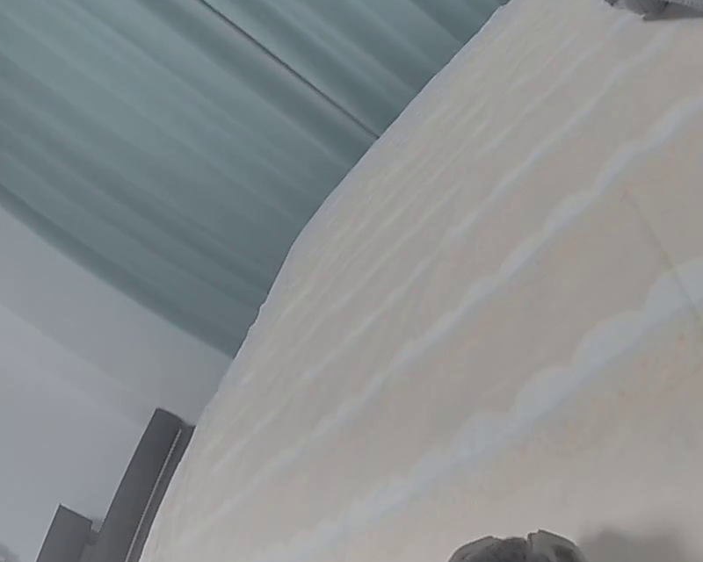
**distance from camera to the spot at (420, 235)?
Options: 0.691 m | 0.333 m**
0.333 m

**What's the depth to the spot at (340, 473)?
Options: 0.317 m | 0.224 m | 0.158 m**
0.224 m

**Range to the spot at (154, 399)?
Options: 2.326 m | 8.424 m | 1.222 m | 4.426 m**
2.326 m

